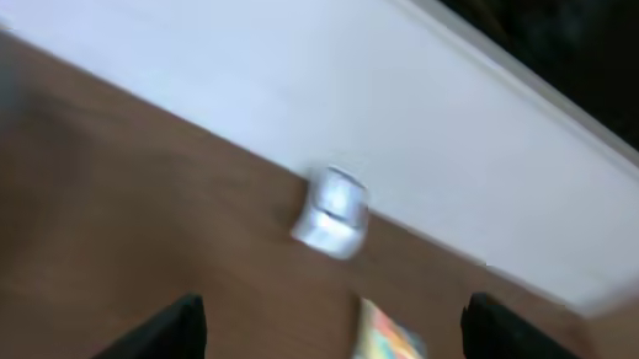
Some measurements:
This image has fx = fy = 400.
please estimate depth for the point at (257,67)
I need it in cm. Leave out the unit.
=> 59.0
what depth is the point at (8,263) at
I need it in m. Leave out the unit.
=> 0.436
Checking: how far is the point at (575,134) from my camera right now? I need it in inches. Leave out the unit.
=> 24.8
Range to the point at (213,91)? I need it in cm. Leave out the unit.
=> 62.9
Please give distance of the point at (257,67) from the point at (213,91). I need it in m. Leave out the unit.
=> 0.089
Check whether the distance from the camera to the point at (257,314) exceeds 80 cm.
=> no
